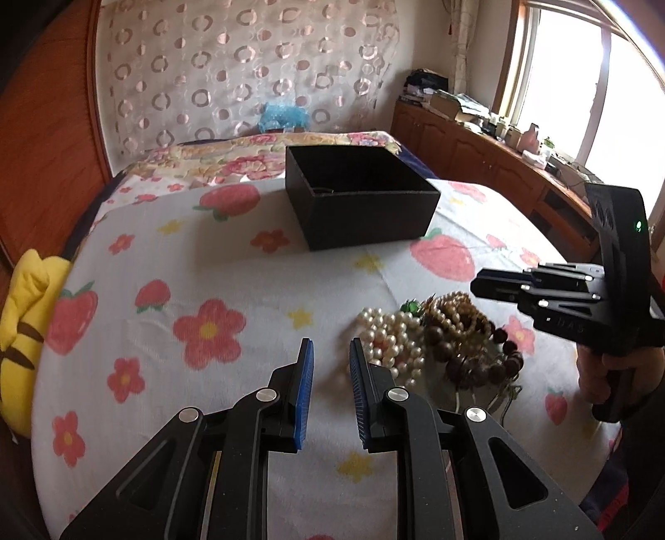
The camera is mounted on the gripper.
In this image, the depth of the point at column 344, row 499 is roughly 0.10 m.
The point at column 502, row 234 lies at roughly 0.30 m from the camera.
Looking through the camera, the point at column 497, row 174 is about 1.15 m away.
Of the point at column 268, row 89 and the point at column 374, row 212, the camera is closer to the point at column 374, row 212.
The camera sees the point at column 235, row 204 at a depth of 0.27 m.
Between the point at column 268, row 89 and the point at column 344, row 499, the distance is 2.16 m.
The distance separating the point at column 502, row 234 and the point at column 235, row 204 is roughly 0.35 m.
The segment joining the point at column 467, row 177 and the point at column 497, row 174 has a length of 0.25 m.
